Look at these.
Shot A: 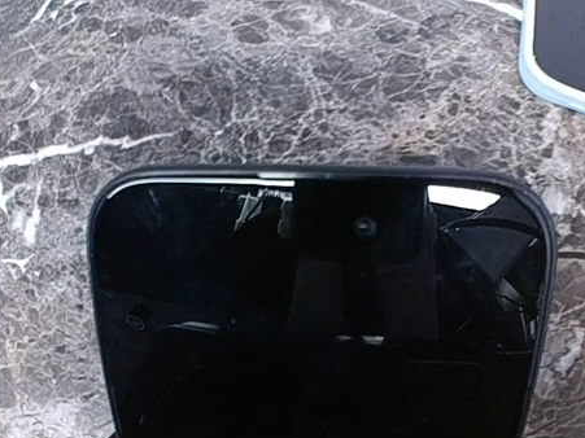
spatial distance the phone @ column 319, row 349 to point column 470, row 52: 136 millimetres
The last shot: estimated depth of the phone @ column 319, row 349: 65 millimetres
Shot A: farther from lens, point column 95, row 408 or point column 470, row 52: Point column 470, row 52
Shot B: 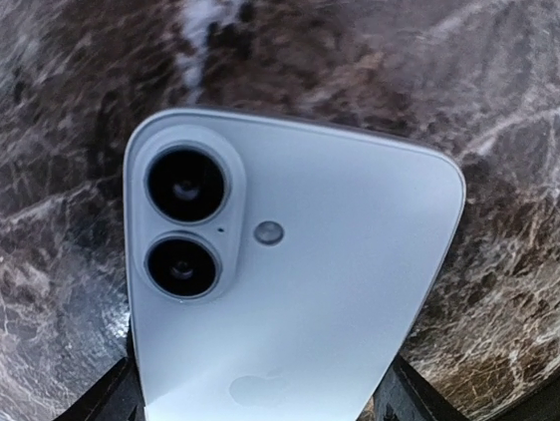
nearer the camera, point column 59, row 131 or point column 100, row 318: Point column 59, row 131
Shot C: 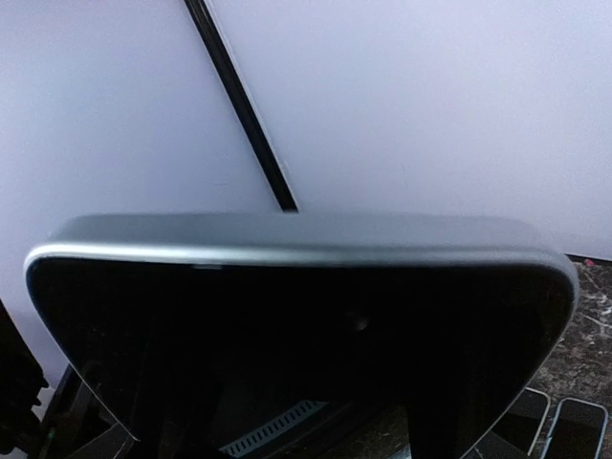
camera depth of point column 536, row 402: 310 millimetres
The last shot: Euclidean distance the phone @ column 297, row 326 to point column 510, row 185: 586 millimetres
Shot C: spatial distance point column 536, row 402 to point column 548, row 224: 324 millimetres
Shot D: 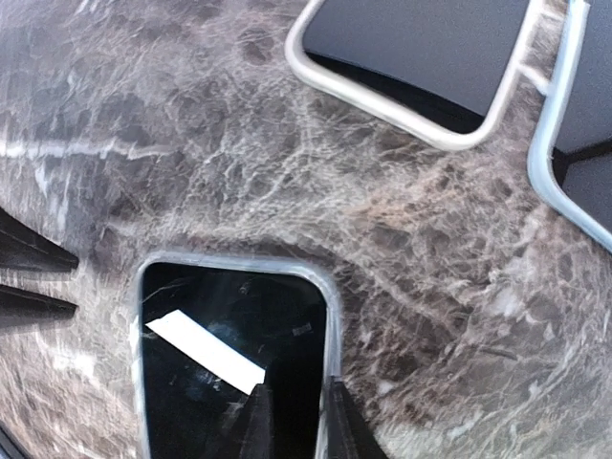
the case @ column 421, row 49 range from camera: 92 millimetres
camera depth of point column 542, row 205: 93 millimetres
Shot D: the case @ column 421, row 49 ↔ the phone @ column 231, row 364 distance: 128 millimetres
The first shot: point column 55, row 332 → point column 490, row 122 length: 173 millimetres
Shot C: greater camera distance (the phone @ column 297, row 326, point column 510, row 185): Point column 510, row 185
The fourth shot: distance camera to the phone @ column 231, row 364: 111 millimetres
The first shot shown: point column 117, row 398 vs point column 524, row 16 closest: Point column 117, row 398
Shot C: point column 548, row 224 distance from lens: 477 millimetres
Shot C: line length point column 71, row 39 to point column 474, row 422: 700 millimetres
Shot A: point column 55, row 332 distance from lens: 142 millimetres
